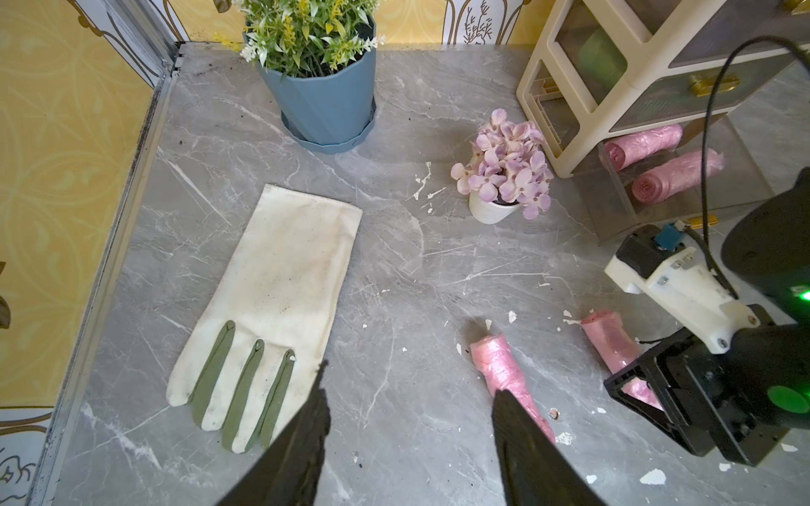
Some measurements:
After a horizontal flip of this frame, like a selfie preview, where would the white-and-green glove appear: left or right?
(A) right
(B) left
(A) right
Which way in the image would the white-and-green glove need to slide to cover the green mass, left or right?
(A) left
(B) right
(B) right
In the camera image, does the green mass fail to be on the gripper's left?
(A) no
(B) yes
(B) yes
